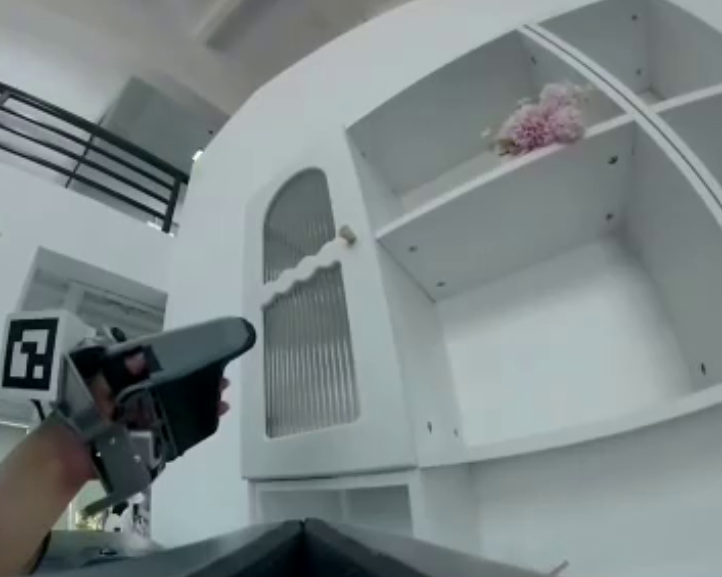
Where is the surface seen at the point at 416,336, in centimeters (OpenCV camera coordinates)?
(8.0, 6.6, 44.4)

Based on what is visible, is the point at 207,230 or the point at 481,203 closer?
the point at 481,203

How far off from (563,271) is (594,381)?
193 millimetres

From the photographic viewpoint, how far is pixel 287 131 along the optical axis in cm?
145.4

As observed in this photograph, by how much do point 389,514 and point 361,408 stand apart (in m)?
0.309

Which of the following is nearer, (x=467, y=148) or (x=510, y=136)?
(x=510, y=136)

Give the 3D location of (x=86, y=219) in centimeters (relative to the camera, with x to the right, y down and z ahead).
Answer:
(-151.7, -49.3, 140.0)

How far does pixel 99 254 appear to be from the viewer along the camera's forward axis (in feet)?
4.554

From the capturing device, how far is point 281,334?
49.2 centimetres

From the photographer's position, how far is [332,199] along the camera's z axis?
54.6cm

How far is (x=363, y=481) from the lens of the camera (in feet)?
1.057

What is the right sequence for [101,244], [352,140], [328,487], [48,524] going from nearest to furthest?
1. [48,524]
2. [328,487]
3. [352,140]
4. [101,244]

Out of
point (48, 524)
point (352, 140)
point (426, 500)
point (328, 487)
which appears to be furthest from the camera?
point (352, 140)

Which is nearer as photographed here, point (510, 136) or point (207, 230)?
point (510, 136)

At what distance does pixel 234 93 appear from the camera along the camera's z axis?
3.366 meters

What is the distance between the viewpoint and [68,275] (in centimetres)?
130.4

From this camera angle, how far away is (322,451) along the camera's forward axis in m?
0.353

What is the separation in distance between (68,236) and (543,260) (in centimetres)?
201.1

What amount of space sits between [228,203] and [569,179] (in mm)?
1503

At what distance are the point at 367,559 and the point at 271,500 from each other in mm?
442

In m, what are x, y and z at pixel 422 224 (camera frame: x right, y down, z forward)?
(0.087, -0.092, 0.456)

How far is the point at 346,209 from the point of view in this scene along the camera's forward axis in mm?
513

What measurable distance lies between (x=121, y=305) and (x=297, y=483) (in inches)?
88.78
